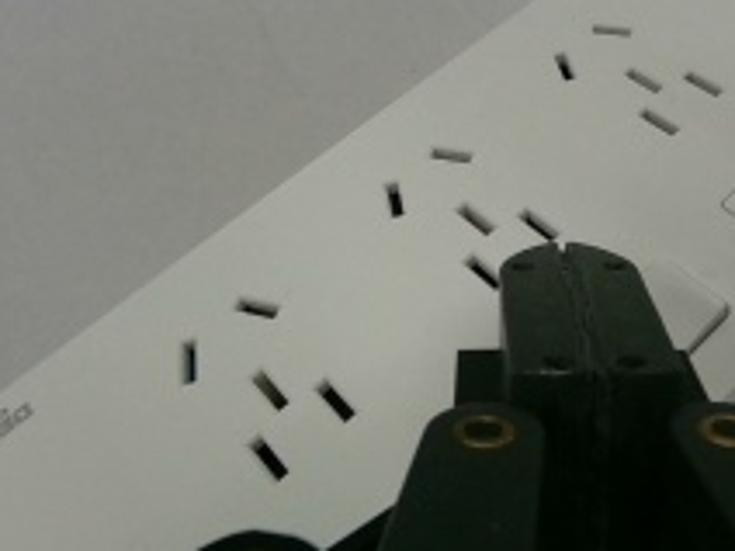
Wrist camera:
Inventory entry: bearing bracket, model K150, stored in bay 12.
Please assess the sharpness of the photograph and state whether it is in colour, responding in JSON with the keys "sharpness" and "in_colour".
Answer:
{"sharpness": "somewhat soft", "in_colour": true}
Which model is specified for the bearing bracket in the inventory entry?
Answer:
Model K150
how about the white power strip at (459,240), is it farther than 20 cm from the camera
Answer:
Nope.
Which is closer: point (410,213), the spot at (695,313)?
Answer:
The spot at (695,313).
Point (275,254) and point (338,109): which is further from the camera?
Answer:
Point (338,109).
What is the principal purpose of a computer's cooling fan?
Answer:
It moves air to carry heat away from the computer's components.
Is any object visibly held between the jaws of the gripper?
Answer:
No, no object is visibly held between the gripper's jaws.
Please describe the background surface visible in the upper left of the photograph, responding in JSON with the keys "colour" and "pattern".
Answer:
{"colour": "grey", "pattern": "plain"}
